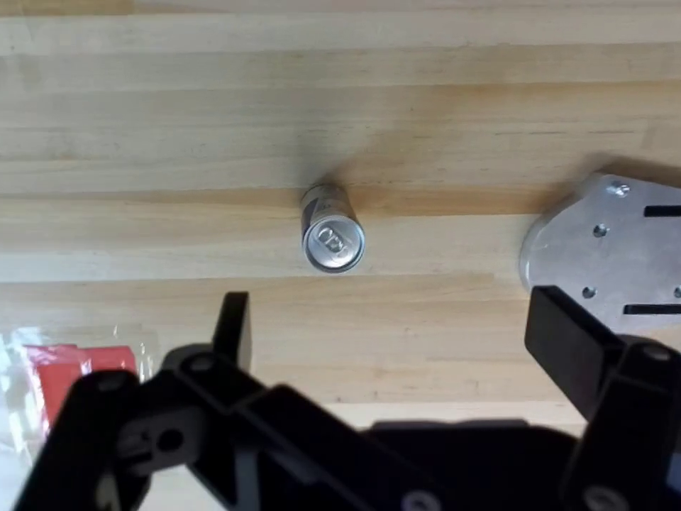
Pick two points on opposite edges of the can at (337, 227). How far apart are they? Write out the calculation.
Actual size ≈ 4.9 cm
Opposite edges: (302, 229), (361, 227)
Size in pixels = √((361 - 302)² + (229 - 227)²) = 59 px
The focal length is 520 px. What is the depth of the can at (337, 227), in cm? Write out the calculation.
Distance = focal length · actual size / size in pixels = 520 · 4.9 / 59 = 43.2 cm
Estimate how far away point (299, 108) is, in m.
0.522
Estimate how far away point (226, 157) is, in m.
0.539
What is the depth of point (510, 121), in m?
0.523
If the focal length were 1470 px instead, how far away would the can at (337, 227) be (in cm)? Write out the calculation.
Distance = focal length · actual size / size in pixels = 1470 · 4.9 / 59 = 122.1 cm
